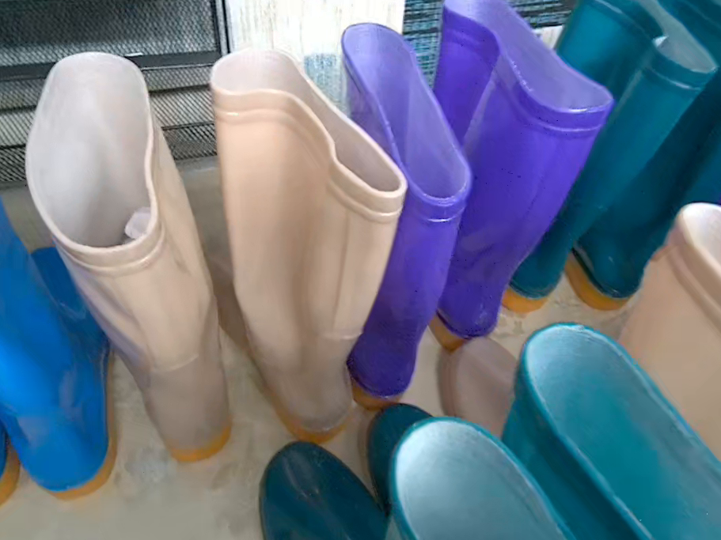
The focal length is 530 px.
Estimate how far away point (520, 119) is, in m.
0.327
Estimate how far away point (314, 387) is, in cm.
40.0
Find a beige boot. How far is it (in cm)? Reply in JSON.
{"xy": [70, 171], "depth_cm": 26.5}
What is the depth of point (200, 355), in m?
0.351
